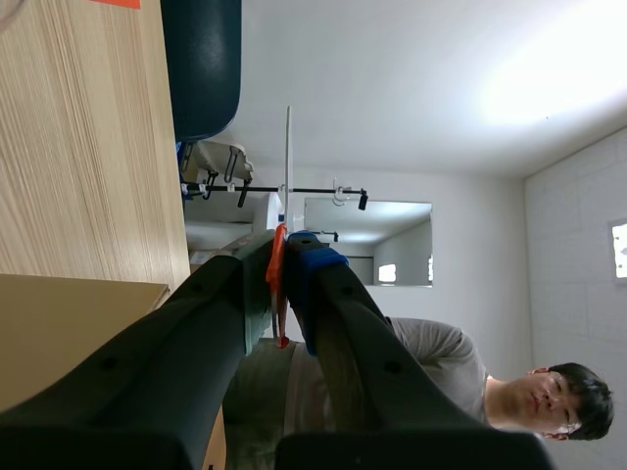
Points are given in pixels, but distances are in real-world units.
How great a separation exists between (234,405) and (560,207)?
2.08 m

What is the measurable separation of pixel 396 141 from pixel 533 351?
1595 millimetres

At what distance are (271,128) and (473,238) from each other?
1.47m

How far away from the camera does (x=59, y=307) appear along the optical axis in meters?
0.19

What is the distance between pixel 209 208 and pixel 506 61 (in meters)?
1.80

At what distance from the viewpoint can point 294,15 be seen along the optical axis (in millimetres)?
1196

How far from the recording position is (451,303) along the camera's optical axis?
2448mm

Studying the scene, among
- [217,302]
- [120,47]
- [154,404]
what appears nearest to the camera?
[154,404]

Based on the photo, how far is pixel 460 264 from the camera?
8.125 ft

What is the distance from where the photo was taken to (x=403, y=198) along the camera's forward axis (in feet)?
8.29

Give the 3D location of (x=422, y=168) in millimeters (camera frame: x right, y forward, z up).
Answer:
(660, 2459, 411)

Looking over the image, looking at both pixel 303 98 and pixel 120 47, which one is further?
pixel 303 98

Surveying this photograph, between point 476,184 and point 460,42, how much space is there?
1404mm

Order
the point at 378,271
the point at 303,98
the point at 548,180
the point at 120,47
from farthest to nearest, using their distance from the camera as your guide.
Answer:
the point at 378,271
the point at 548,180
the point at 303,98
the point at 120,47

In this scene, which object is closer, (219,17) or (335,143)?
(219,17)

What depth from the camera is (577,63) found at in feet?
4.47

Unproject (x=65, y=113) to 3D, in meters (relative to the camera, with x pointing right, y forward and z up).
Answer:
(-0.187, 0.278, 0.088)

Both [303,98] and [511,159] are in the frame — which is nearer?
[303,98]

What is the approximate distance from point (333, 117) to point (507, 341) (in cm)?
177.7

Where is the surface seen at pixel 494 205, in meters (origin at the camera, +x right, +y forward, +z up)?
(1.154, 2.526, 0.184)

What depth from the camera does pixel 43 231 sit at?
259 mm

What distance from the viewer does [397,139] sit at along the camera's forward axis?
6.777 feet

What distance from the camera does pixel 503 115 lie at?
1.76m
